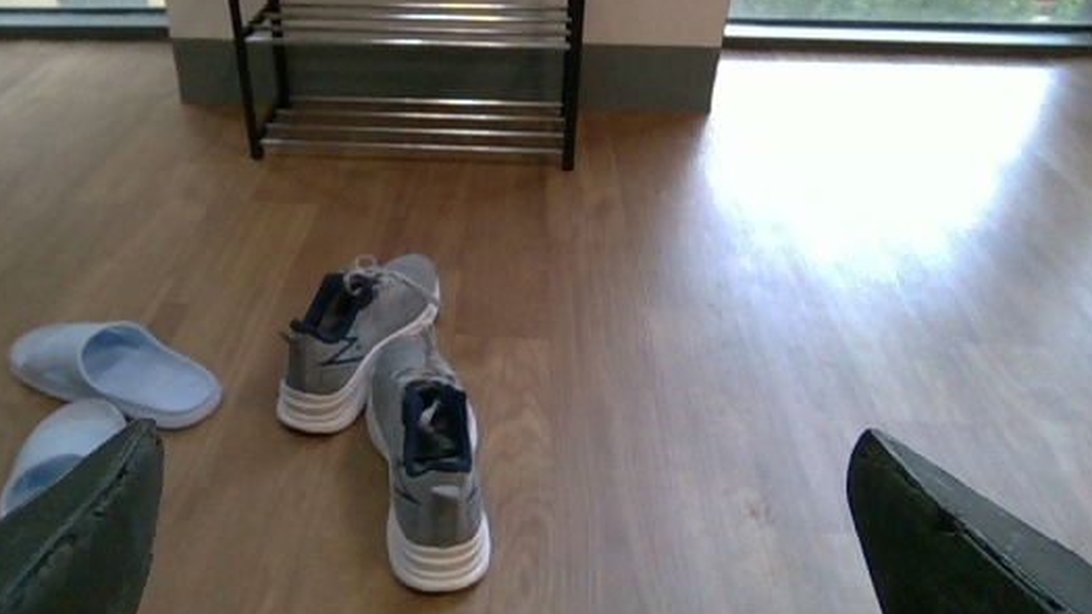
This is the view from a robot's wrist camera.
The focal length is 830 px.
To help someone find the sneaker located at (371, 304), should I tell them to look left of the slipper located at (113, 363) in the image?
no
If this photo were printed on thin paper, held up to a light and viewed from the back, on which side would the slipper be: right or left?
right
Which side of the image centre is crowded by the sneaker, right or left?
left
